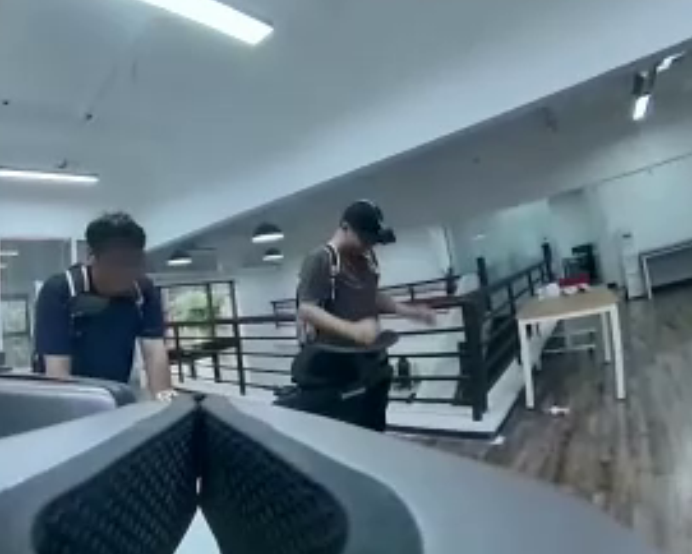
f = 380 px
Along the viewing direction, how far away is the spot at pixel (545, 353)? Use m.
4.765 metres.
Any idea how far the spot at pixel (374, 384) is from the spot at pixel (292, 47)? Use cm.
My estimate is 340.1 centimetres.
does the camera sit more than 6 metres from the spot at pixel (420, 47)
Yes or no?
no
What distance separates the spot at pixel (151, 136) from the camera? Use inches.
Roughly 183.8 inches.
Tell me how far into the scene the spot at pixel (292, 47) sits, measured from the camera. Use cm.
About 341.5 centimetres from the camera.
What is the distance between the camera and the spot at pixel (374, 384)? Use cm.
I'd estimate 127.8 centimetres.
